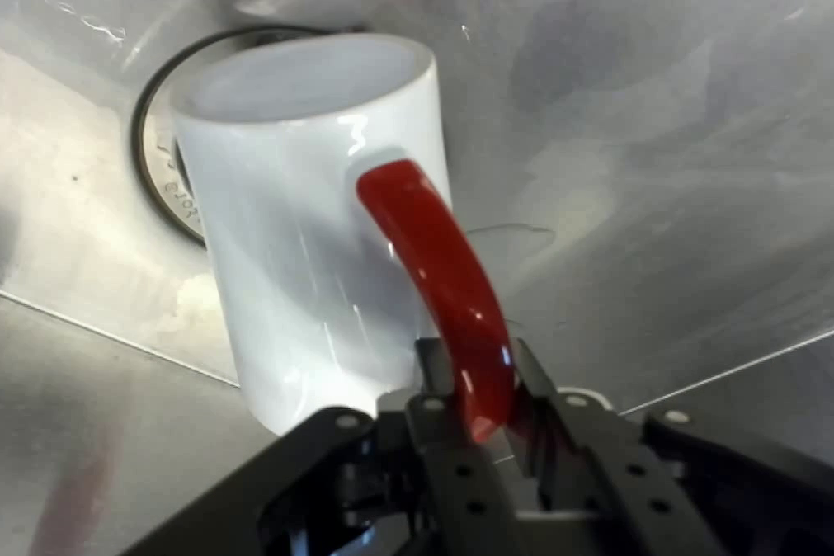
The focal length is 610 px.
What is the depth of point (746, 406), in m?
0.35
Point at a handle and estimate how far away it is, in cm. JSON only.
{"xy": [399, 199], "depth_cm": 14.5}
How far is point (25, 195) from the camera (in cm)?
23.5
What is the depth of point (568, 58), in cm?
19.4
